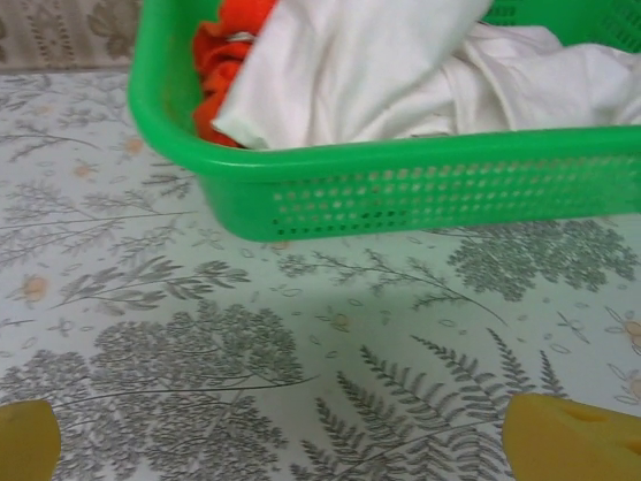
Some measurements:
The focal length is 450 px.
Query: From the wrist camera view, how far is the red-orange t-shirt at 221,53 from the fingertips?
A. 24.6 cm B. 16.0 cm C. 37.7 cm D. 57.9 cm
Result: A.
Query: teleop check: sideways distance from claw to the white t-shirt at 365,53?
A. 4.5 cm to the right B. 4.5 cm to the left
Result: A.
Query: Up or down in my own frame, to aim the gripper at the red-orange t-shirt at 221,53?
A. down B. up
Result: B.
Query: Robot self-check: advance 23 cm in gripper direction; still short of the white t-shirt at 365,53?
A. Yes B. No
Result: B.
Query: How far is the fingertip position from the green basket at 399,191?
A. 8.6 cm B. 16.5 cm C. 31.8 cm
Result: B.
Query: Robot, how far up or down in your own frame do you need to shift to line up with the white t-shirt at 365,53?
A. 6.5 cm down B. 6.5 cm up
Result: B.
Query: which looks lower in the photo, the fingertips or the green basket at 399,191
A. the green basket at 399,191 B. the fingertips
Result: B.
